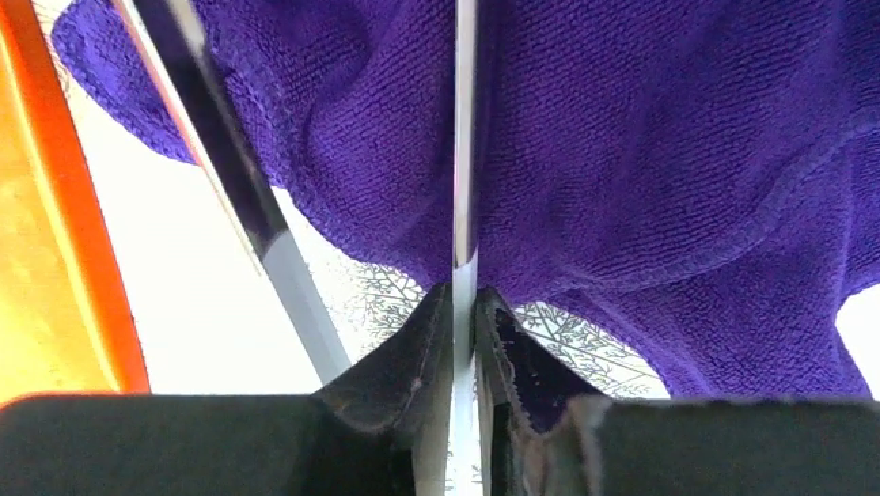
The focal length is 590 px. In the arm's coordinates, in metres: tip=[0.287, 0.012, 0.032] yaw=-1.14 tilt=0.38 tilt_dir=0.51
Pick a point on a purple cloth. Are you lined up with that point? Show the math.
Purple cloth: at (701, 95)
Where the gripper would land: (464, 296)
Gap right in the picture: about 0.045 m
Gap up in the picture: about 0.055 m
Picture right, in the arm's axes = (cos(yaw), sin(yaw)) = (cos(-1.14), sin(-1.14)) = (0.418, -0.909)
Picture up, in the arm's axes = (-sin(yaw), cos(yaw)) = (0.909, 0.418)
Move = gap right * picture right + gap up * picture up = 0.045 * (0.418, -0.909) + 0.055 * (0.909, 0.418) = (0.069, -0.018) m
Goal = tip + move = (0.287, 0.012) + (0.069, -0.018) = (0.356, -0.006) m
Distance to move = sqrt(0.069^2 + (-0.018)^2) = 0.071 m
Lined up (within 0.02 m)? 0.071 >= 0.02, so no
